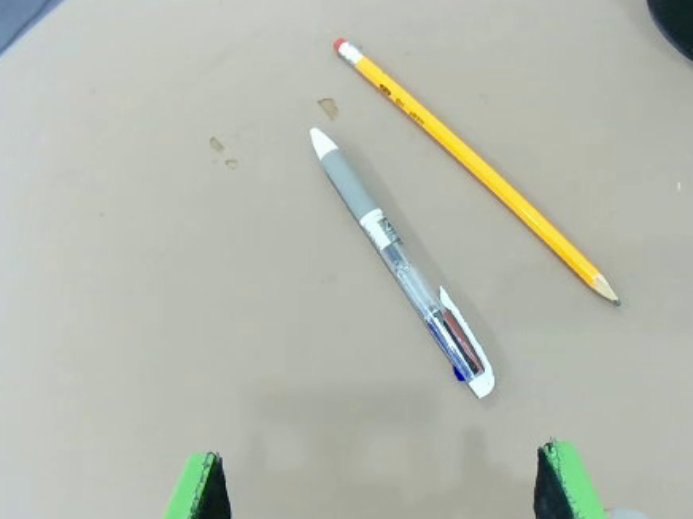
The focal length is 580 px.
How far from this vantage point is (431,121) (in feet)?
0.84

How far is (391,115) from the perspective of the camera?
0.27 m

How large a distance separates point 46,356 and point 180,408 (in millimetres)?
86

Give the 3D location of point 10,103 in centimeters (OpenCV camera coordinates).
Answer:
(-21.2, -10.2, 31.3)

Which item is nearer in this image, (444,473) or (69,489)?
(444,473)

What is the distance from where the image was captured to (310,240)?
26.0 cm

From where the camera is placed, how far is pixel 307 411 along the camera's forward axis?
0.804 feet

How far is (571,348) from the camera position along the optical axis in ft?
0.76

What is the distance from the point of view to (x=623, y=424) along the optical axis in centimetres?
21.9

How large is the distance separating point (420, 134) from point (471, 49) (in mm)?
52

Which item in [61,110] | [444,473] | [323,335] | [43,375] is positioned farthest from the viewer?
[61,110]

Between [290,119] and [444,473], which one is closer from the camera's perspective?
[444,473]

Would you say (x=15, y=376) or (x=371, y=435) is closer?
(x=371, y=435)

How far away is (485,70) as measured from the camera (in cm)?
26.3

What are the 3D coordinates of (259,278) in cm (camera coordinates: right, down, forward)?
(-4.0, 0.8, 26.1)

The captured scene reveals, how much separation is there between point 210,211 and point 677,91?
0.24 metres

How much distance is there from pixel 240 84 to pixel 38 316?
0.535 feet

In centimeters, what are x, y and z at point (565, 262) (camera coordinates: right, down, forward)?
(9.5, 0.0, 23.8)

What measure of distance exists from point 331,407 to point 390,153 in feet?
0.39

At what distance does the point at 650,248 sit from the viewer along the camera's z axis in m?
0.23

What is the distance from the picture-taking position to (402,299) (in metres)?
0.25

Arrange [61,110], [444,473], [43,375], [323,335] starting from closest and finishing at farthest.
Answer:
1. [444,473]
2. [323,335]
3. [43,375]
4. [61,110]

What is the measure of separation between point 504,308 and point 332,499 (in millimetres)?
111
